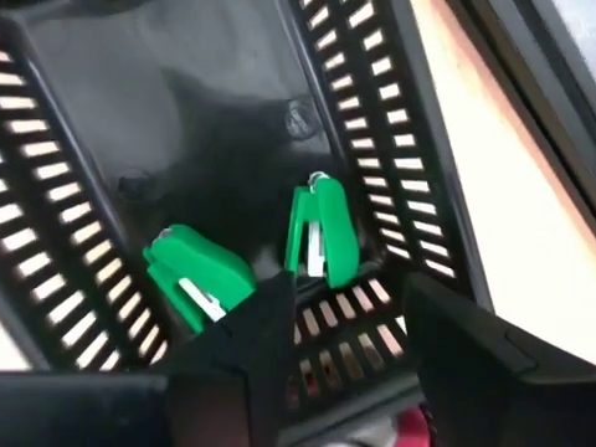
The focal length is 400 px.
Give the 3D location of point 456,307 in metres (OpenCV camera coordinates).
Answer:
(0.033, 0.017, 0.081)

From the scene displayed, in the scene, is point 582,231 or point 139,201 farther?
point 582,231

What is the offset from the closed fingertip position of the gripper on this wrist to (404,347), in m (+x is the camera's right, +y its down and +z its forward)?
(0.017, 0.019, 0.012)

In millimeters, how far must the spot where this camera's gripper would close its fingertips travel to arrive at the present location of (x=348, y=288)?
48

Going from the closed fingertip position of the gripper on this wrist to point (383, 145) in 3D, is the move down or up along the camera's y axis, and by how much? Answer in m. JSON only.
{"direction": "up", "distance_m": 0.042}

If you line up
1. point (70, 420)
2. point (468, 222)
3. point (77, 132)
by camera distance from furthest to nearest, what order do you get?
1. point (77, 132)
2. point (468, 222)
3. point (70, 420)

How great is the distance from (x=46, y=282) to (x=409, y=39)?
10.7cm

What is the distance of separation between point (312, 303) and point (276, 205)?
0.133 ft

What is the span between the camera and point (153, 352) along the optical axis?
0.139 meters

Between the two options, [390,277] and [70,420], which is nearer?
[70,420]

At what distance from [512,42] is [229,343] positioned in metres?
0.133

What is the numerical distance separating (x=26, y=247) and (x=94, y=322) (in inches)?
1.11

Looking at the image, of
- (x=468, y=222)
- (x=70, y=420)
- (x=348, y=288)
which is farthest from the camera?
(x=348, y=288)

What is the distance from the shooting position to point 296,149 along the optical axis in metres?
0.145

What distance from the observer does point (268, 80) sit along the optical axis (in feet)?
0.453

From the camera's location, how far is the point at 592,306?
0.610 ft

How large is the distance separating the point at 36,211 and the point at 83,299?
27mm

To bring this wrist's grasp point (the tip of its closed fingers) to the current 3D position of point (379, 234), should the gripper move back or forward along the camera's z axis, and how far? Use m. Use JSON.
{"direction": "forward", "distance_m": 0.043}

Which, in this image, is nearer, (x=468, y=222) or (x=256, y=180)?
(x=468, y=222)

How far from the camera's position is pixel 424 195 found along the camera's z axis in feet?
0.373

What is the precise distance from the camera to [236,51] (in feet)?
0.442

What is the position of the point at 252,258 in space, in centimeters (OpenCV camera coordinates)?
(-1.7, 1.3, 15.1)

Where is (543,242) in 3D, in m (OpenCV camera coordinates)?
(0.109, 0.009, 0.173)

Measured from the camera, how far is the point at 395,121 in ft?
0.364

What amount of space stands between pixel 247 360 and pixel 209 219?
90 millimetres

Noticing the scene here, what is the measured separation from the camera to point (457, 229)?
106 millimetres

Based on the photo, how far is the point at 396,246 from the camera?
0.144m
